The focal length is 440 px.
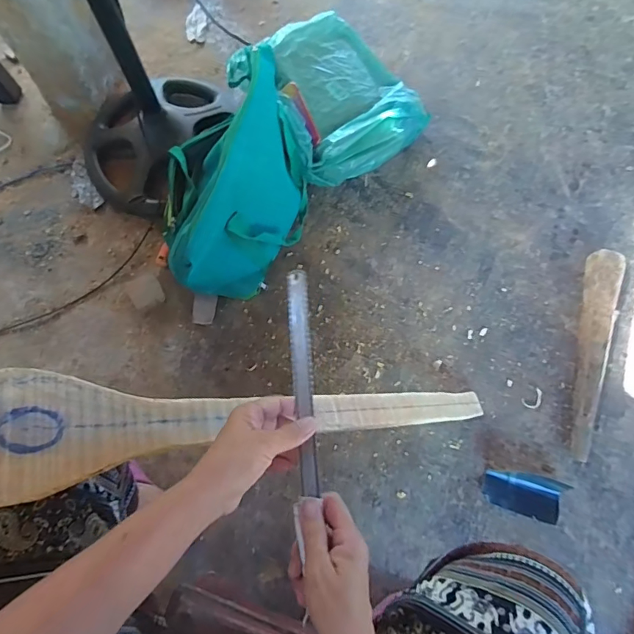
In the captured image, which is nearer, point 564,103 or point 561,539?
point 561,539

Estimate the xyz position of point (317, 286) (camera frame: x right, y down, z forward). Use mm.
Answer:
(-2, -66, 925)

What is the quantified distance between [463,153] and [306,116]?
38.5 cm

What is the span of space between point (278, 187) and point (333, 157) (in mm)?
159

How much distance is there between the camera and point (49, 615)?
0.30m

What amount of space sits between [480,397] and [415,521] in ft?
0.83

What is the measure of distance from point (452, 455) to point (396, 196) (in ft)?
1.81

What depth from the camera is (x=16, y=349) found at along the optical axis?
871 mm

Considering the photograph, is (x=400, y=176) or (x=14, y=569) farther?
(x=400, y=176)

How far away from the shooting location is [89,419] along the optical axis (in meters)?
0.43

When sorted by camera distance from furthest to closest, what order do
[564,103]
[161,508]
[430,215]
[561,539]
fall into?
[564,103]
[430,215]
[561,539]
[161,508]

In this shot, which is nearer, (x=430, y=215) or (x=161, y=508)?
(x=161, y=508)

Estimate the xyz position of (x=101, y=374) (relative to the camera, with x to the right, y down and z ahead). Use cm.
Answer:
(-43.1, 11.2, 86.4)

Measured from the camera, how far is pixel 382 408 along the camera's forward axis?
2.253 feet

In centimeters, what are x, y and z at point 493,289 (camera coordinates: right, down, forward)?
(36.2, -6.0, 93.8)

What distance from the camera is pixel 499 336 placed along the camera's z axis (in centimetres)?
90.5

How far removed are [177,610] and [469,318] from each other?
0.70m

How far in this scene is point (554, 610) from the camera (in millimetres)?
439

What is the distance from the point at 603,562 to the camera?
2.629 ft

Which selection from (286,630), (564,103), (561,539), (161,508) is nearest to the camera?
(161,508)

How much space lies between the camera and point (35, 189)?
99.2 centimetres

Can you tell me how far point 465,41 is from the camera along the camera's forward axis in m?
1.17

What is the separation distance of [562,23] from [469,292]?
2.800 ft
